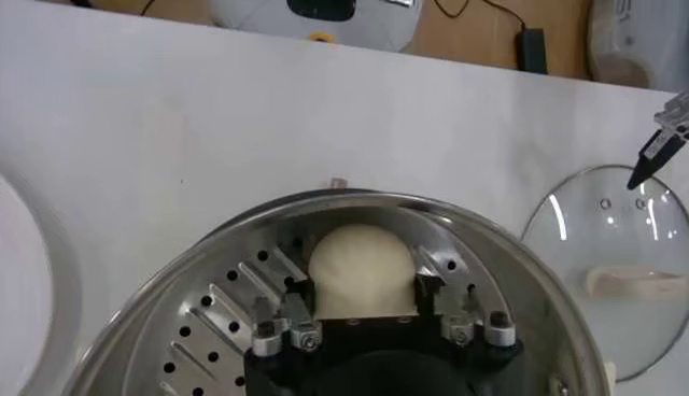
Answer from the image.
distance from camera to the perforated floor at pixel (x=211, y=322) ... 8.8 in
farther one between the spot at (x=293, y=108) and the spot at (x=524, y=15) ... The spot at (x=524, y=15)
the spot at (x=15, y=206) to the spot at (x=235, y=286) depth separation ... 3.4 in
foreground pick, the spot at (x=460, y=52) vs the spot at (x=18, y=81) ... The spot at (x=18, y=81)
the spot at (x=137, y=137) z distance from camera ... 13.6 in
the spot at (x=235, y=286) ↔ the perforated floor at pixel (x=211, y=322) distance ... 1.1 in
